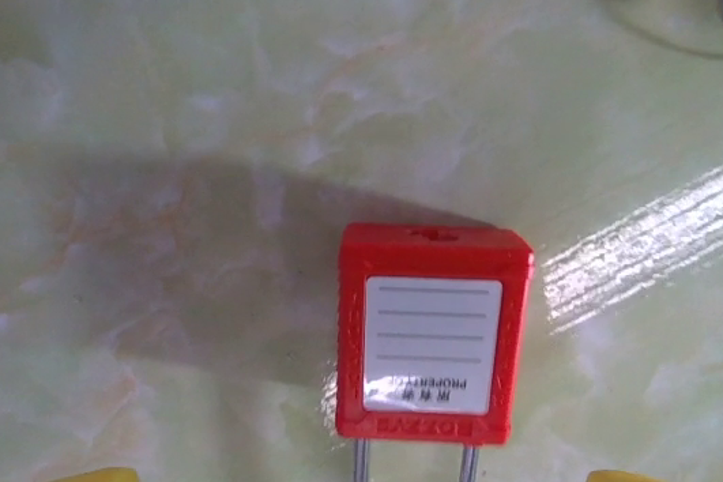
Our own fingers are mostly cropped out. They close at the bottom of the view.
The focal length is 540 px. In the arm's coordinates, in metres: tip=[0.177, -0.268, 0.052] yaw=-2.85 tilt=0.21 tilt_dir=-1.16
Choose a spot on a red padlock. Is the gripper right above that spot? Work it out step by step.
Red padlock: pixel (432, 335)
Going straight down, the gripper lands at: (363, 404)
Error right in the image ≈ 0.014 m
Error up in the image ≈ 0.017 m
Image right, in the arm's axes = (cos(yaw), sin(yaw)) = (cos(-2.85), sin(-2.85)) = (-0.958, -0.287)
Image up, in the arm's axes = (-sin(yaw), cos(yaw)) = (0.287, -0.958)
Move = error right × image right + error up × image up = 0.014 × (-0.958, -0.287) + 0.017 × (0.287, -0.958) = (-0.009, -0.020) m
Goal = tip + move = (0.177, -0.268) + (-0.009, -0.020) = (0.168, -0.288) m
Distance to move = √((-0.009)² + (-0.020)²) = 0.022 m
Lined up (within 0.02 m)? 0.022 ≥ 0.02, so no
